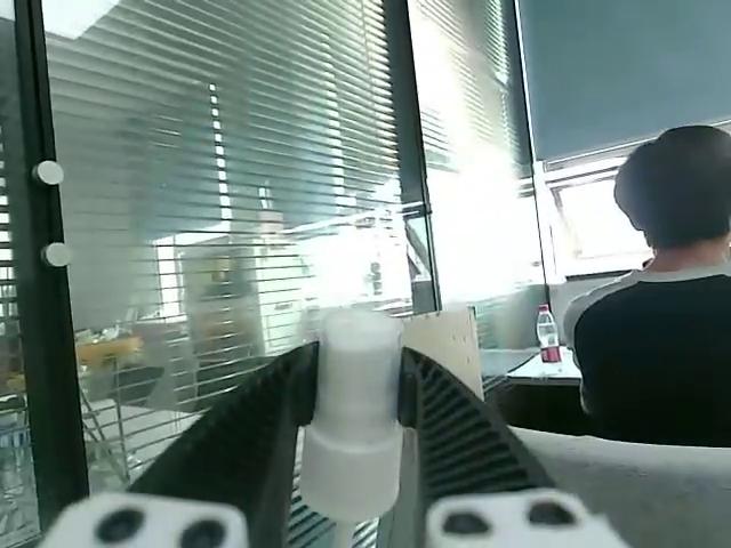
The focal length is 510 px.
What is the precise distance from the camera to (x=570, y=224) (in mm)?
2274

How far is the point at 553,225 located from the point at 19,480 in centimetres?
212.3

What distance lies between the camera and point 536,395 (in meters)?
1.49

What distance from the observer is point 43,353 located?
0.63m

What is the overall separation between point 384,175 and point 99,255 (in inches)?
29.15

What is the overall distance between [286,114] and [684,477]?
0.88 metres

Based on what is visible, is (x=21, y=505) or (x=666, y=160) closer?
(x=21, y=505)

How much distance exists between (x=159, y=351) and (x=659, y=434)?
0.83 metres

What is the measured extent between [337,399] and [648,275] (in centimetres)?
91.1

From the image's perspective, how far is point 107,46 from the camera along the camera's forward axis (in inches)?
28.86

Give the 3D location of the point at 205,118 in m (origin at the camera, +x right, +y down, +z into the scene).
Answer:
(-0.285, -0.260, 0.860)

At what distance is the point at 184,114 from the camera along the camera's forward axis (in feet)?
2.72

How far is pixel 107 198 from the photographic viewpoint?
71.2 centimetres

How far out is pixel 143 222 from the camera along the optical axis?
2.470 ft

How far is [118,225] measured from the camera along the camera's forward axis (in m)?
0.72

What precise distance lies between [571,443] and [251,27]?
0.89 metres

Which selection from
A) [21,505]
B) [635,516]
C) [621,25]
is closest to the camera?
[635,516]

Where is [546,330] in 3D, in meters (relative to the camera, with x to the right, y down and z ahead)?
(0.568, 0.187, 1.720)

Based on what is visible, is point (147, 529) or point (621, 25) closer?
point (147, 529)

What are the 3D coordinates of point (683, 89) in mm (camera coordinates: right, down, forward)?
(1177, -708, 1977)

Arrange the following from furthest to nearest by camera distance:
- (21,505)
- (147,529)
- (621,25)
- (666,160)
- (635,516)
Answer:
1. (621,25)
2. (666,160)
3. (21,505)
4. (635,516)
5. (147,529)

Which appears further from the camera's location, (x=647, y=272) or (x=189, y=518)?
(x=647, y=272)

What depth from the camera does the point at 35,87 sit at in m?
0.62
